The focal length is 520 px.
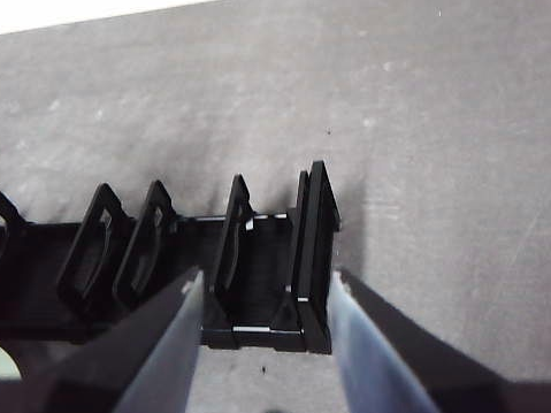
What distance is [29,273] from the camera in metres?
0.486

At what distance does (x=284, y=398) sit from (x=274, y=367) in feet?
0.078

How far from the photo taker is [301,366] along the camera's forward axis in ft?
1.257

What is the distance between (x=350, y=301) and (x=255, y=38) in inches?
23.19

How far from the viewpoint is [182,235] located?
46.3 cm

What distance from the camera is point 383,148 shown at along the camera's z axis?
48.6cm

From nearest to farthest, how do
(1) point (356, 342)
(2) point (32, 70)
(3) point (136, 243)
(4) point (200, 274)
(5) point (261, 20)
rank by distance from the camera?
(1) point (356, 342) < (4) point (200, 274) < (3) point (136, 243) < (5) point (261, 20) < (2) point (32, 70)

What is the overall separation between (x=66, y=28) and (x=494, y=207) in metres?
0.688

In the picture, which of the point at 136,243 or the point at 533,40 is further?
the point at 533,40

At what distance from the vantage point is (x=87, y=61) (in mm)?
720

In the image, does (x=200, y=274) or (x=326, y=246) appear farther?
(x=326, y=246)

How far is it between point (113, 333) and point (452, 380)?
58 millimetres

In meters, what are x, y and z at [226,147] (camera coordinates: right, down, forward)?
(-0.052, -0.062, 0.544)

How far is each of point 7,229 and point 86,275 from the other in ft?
0.365

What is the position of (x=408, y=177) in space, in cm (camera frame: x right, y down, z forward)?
(11.7, -2.6, 45.8)

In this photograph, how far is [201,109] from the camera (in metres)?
0.592

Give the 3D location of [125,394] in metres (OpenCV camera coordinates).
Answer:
(-0.022, 0.027, 0.077)

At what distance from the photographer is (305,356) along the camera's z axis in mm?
387

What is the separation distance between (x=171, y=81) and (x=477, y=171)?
1.251ft

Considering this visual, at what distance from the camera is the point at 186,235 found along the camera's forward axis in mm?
463

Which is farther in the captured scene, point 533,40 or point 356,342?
point 533,40

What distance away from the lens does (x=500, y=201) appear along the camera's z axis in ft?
1.378

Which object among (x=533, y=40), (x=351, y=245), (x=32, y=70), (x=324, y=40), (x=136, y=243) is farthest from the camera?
(x=32, y=70)
